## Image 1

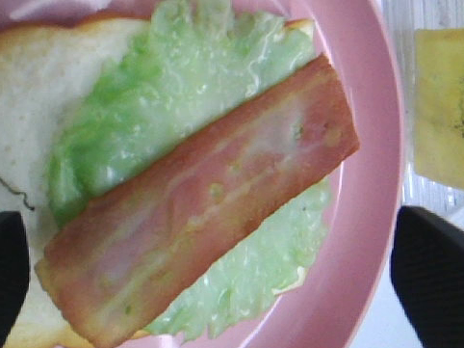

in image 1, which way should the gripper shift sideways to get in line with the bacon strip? left
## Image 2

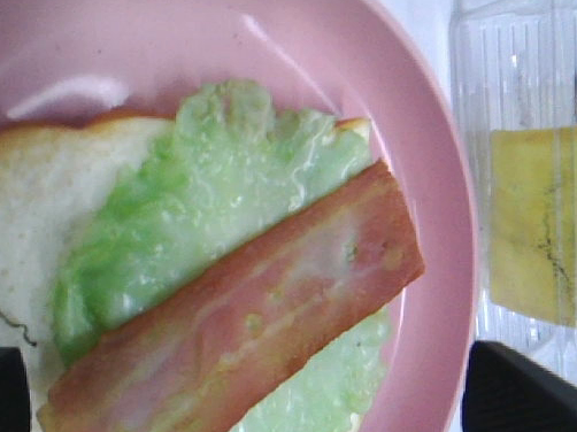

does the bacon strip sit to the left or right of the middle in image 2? left
